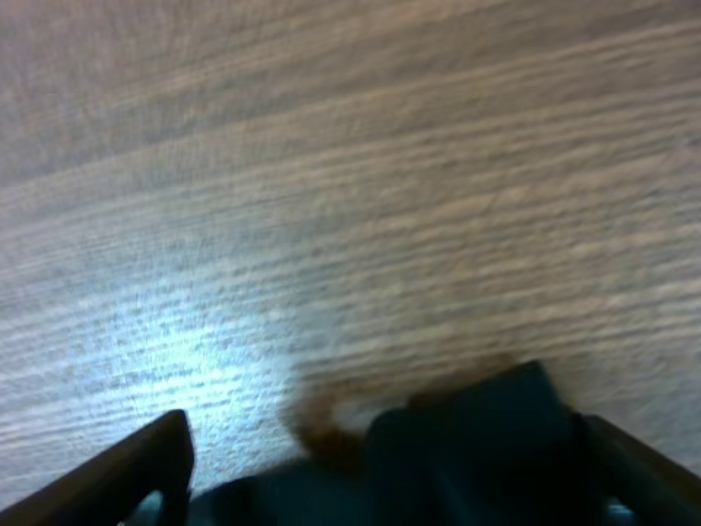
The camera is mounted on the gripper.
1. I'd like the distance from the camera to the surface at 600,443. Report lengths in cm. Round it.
Roughly 8 cm from the viewpoint.
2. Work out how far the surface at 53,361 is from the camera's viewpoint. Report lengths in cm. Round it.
The surface at 53,361 sits about 14 cm away.
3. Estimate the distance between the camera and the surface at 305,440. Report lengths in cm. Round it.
I'd estimate 11 cm.
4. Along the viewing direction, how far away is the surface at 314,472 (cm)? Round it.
Close to 11 cm.
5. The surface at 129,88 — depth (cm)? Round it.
Estimated at 14 cm.
